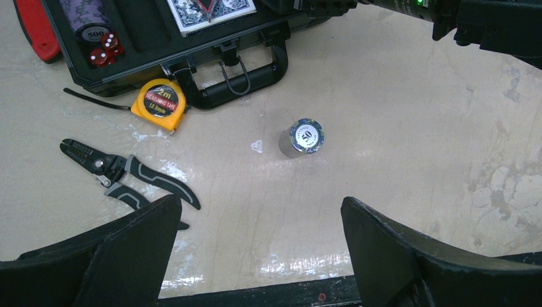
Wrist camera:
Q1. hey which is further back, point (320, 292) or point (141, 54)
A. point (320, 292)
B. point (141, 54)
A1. A.

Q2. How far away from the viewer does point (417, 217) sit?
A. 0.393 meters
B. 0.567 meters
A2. A.

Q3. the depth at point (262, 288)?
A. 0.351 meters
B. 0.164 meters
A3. A.

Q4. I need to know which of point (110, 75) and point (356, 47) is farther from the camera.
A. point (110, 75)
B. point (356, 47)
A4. B.

